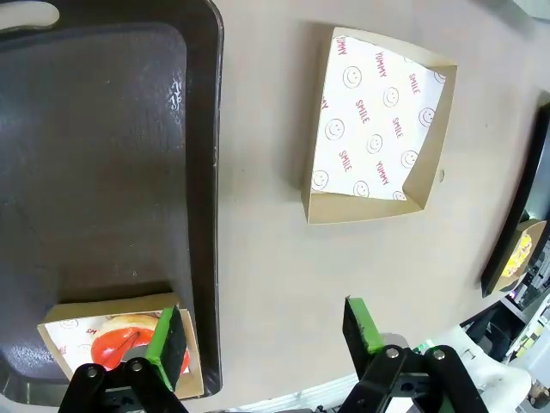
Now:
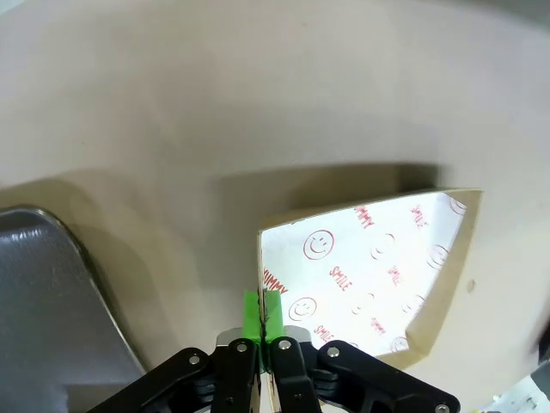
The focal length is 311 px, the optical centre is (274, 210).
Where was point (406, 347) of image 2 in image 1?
[404, 198]
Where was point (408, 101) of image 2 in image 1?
[419, 20]
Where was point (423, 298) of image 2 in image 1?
[417, 156]
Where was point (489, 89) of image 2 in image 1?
[462, 31]
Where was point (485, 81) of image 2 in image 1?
[460, 26]
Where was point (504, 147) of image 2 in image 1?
[467, 71]
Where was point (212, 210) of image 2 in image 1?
[303, 44]
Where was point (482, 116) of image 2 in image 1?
[456, 46]
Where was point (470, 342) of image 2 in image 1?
[435, 237]
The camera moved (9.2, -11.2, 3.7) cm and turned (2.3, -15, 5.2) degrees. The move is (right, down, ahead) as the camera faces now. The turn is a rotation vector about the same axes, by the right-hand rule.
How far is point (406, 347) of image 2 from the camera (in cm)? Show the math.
In image 1: (404, 198)
Lens distortion: too large to triangulate
Depth by eye ≈ 20.0 cm
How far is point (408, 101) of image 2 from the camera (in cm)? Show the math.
In image 1: (419, 20)
Lens distortion: too large to triangulate
Depth by eye ≈ 14.5 cm
